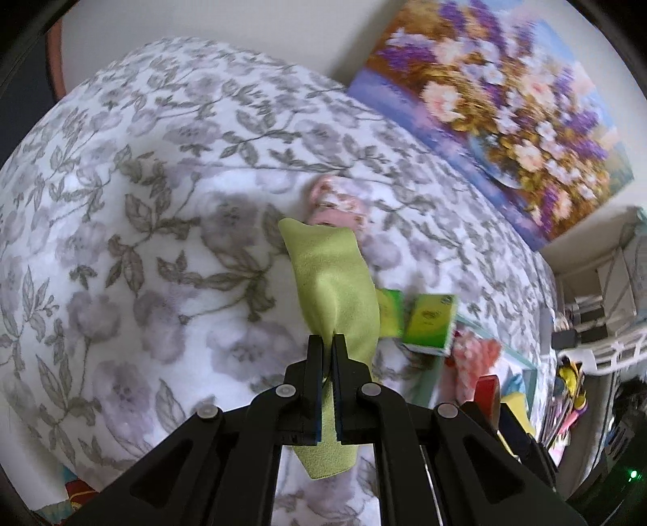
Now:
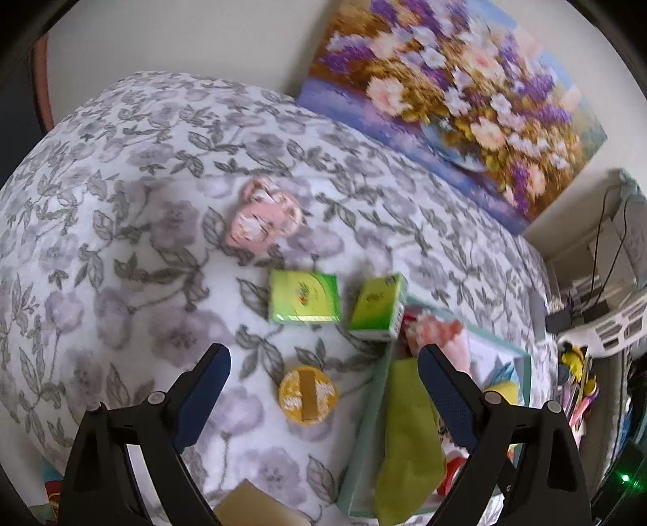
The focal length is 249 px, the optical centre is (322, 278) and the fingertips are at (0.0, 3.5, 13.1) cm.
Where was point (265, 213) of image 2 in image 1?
[336, 221]
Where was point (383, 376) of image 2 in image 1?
[431, 386]
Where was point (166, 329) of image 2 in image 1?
[227, 341]
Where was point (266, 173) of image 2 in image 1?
[327, 171]
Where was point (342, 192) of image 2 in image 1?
[399, 200]
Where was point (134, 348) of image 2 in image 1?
[190, 362]
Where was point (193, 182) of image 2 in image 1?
[249, 172]
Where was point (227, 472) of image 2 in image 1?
[288, 479]
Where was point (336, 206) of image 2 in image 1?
[394, 215]
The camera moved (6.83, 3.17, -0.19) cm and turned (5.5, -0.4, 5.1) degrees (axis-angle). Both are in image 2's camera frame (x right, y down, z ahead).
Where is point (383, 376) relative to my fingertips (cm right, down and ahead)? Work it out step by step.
Match in image 1: (431, 386)
Lens distortion: too large to triangulate
Depth ~ 20.9 cm
Right of the camera ~ 5.5 cm
Down from the camera ~ 8.9 cm
Offset = (right, down, depth) - fingertips = (5.5, 8.9, 20.9) - (0.0, 3.5, 13.1) = (5.5, 5.4, 7.8) cm
Between the fingers? no
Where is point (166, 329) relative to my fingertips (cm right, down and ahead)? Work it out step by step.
Match in image 1: (227, 341)
Lens distortion: too large to triangulate
Depth ~ 18.7 cm
Right of the camera ~ -13.9 cm
Down from the camera ~ 4.6 cm
Offset = (right, down, depth) - fingertips = (-13.9, 4.6, 18.7) - (0.0, 3.5, 13.1) = (-13.9, 1.1, 5.6) cm
Between the fingers? no
